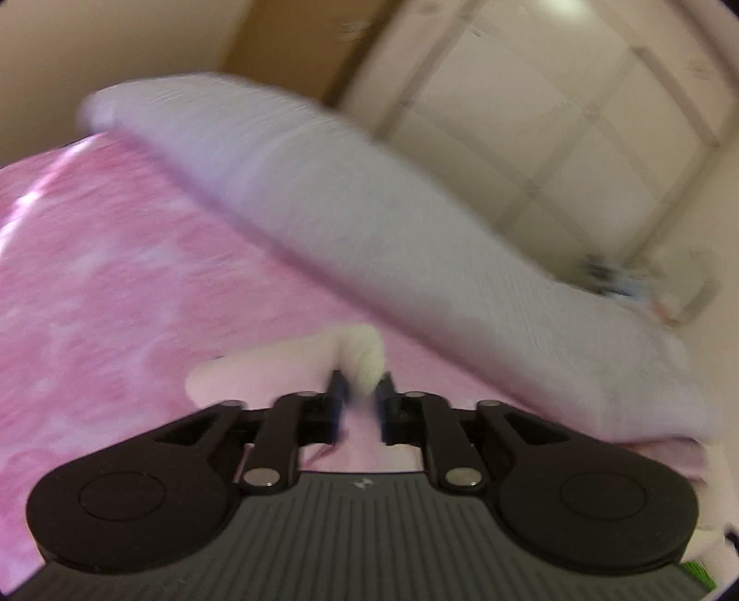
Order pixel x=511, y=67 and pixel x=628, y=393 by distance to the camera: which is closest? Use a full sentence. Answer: Between pixel x=511, y=67 and pixel x=628, y=393, the one that comes first in depth is pixel x=628, y=393.
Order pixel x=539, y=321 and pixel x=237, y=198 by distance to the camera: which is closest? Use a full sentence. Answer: Between pixel x=539, y=321 and pixel x=237, y=198, the one that comes first in depth is pixel x=237, y=198.
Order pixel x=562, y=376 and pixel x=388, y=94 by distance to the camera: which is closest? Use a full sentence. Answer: Between pixel x=562, y=376 and pixel x=388, y=94, the one that comes first in depth is pixel x=562, y=376.
